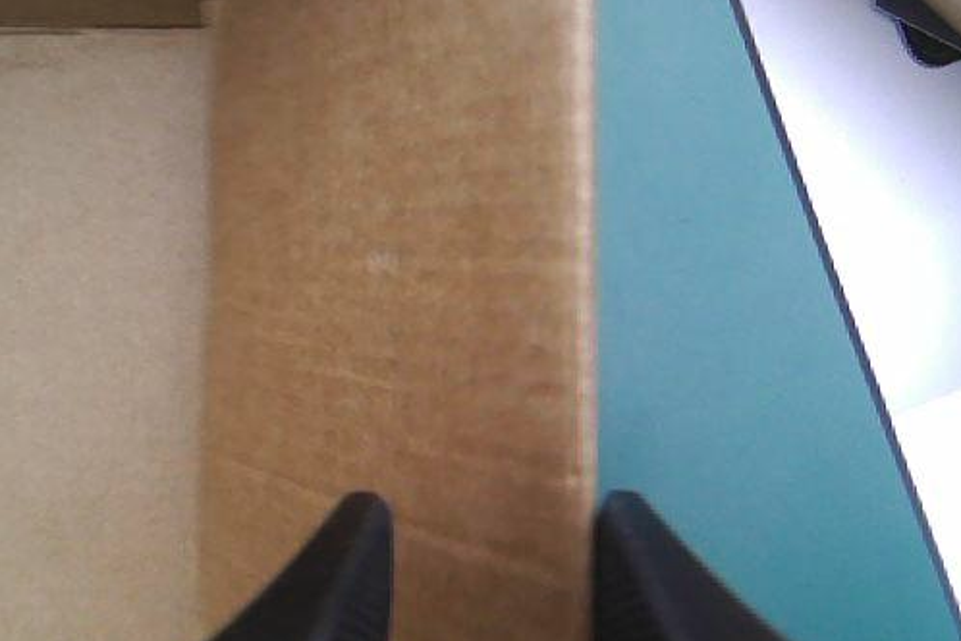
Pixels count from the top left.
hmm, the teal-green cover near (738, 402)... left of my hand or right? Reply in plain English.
With the gripper as reference, the teal-green cover near (738, 402) sits to the right.
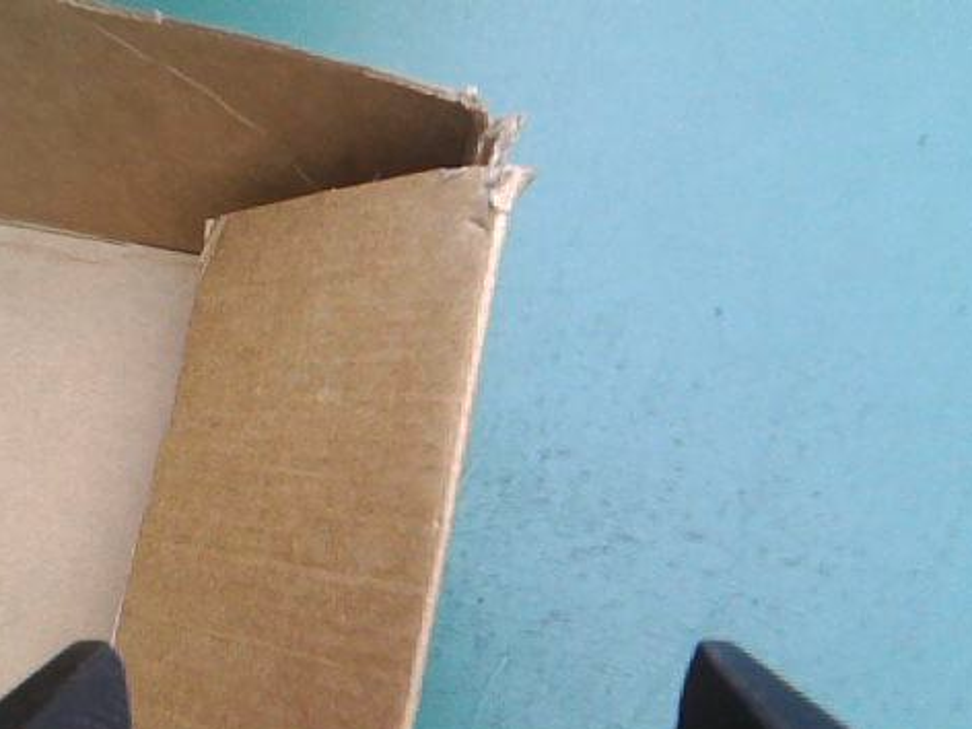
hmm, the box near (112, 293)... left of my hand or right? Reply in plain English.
With the gripper as reference, the box near (112, 293) sits to the left.
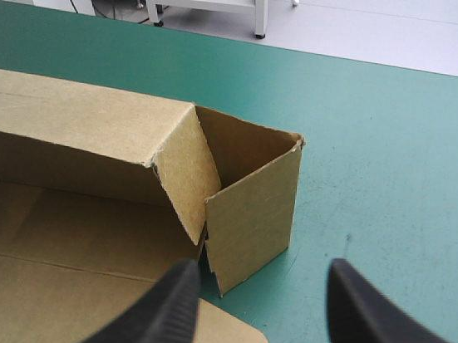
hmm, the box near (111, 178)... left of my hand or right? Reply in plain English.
With the gripper as reference, the box near (111, 178) sits to the left.
